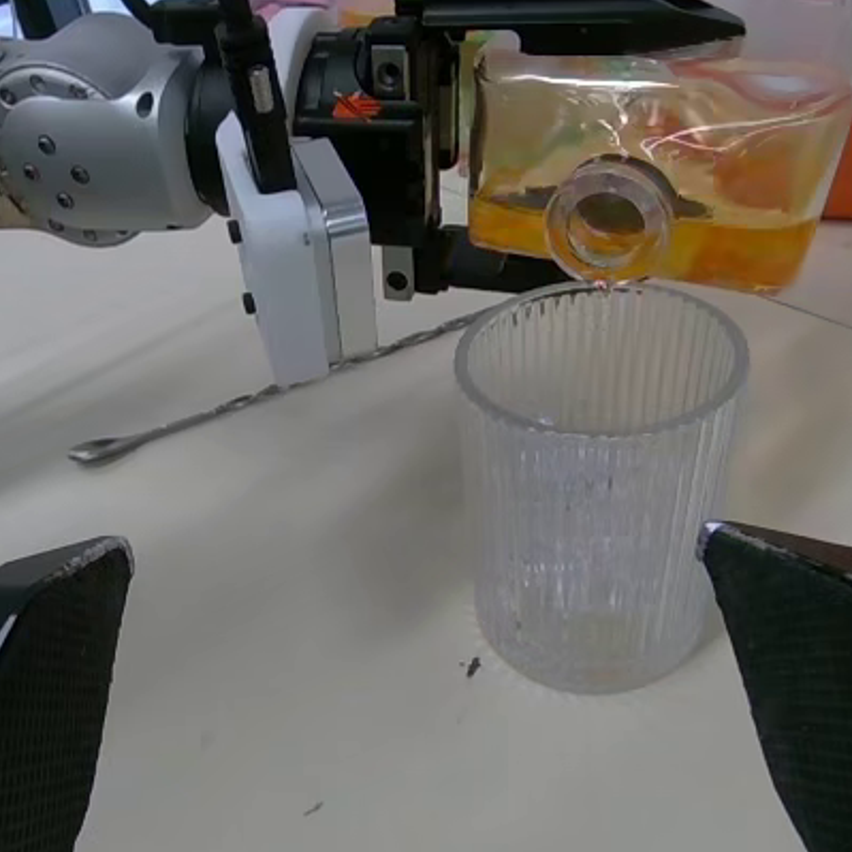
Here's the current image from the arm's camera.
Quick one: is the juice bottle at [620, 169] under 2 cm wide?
no

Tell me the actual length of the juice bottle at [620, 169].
~8.4 cm

